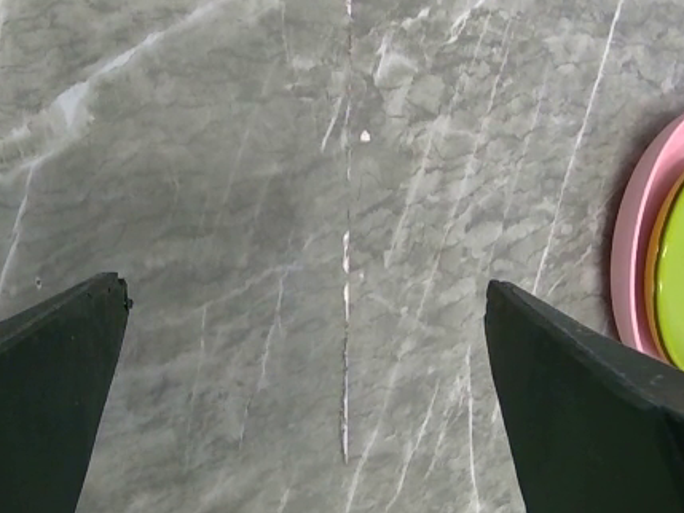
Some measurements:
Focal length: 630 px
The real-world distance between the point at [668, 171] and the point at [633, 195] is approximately 4.4 cm.
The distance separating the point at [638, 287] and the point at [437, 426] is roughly 16.2 cm.
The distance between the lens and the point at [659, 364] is 9.5 cm.
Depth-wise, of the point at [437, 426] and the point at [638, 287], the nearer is the point at [437, 426].
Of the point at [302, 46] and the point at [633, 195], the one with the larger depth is the point at [633, 195].
